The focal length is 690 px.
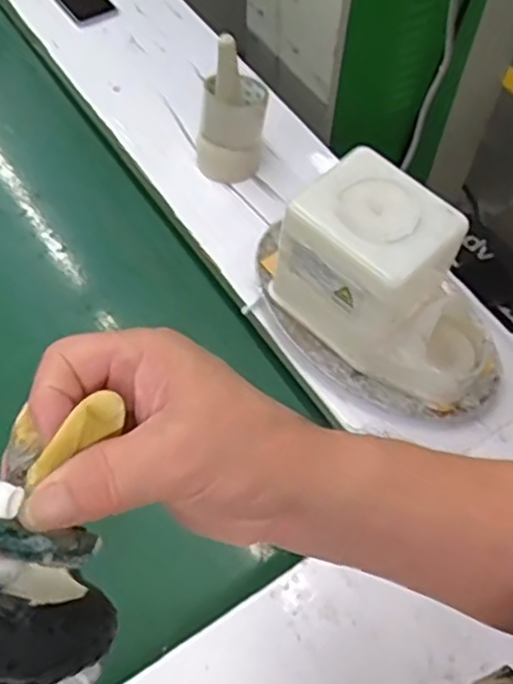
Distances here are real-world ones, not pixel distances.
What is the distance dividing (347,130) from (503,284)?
79.1 cm

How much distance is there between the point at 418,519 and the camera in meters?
0.301

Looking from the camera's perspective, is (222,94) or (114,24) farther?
(114,24)

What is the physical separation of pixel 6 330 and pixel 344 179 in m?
0.467

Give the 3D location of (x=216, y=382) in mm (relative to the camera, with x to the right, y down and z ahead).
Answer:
(-15, 16, 271)

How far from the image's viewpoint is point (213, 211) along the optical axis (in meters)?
0.929

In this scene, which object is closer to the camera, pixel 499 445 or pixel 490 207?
pixel 499 445

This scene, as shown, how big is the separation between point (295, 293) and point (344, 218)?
12.5 cm

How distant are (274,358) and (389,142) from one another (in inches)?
38.49

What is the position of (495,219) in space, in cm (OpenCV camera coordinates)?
(66.7, -34.0, 194.6)

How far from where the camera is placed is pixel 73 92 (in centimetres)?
107.6

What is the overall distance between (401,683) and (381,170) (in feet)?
1.641

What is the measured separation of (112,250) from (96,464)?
70.8 cm

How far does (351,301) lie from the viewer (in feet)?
2.328

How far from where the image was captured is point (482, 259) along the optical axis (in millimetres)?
1027

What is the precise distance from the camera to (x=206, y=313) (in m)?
0.872

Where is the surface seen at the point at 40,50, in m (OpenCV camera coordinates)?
(-0.349, -0.470, 1.144)

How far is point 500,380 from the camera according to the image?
78.0cm

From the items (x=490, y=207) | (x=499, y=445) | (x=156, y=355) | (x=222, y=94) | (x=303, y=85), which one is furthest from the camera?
(x=490, y=207)

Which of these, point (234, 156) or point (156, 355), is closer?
point (156, 355)

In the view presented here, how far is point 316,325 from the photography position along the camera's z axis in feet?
2.598

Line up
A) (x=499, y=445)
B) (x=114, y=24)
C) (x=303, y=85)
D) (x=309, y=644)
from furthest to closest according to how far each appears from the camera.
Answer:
(x=303, y=85) > (x=114, y=24) > (x=499, y=445) > (x=309, y=644)

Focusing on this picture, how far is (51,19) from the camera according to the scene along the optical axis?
113.1 cm
